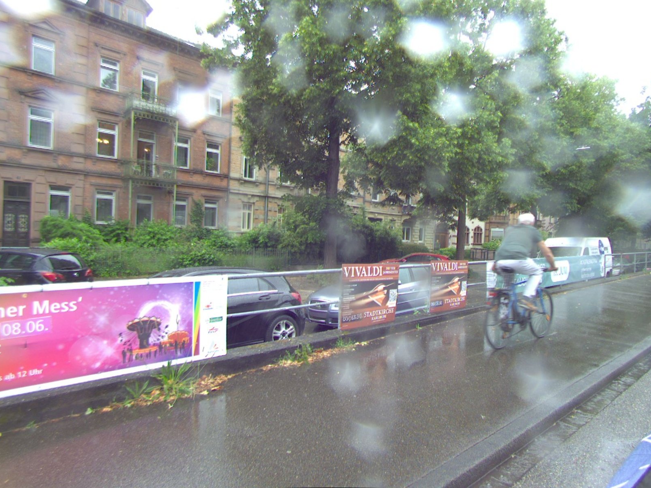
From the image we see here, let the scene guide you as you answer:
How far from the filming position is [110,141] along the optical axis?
90.1 feet

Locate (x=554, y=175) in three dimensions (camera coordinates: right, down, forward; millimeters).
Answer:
(15878, -4579, 27718)

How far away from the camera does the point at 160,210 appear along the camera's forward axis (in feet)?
80.9

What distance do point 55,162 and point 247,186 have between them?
1127cm

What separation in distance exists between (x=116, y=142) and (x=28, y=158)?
13.9 ft

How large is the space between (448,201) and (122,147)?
1838cm

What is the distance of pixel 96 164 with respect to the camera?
2230 centimetres

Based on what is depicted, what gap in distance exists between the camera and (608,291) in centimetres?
1025

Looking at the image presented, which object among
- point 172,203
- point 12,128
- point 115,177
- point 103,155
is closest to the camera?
point 12,128

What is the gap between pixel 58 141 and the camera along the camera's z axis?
828 inches

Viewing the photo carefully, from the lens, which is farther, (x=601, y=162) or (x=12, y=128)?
(x=601, y=162)

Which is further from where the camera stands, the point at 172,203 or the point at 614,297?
the point at 172,203

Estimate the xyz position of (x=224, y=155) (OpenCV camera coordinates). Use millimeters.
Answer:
(-6795, -5703, 27231)

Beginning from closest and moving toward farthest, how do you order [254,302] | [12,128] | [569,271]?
[254,302] → [569,271] → [12,128]

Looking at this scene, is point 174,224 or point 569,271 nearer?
point 569,271

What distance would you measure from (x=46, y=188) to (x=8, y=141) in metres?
2.58

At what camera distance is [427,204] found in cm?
2324

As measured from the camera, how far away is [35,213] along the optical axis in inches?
809

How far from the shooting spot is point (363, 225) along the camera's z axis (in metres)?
27.0

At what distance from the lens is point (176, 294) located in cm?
388

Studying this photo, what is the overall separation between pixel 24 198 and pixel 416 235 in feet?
108

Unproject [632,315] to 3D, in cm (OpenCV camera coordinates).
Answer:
(562, 127, 732)

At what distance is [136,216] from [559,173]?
27669mm
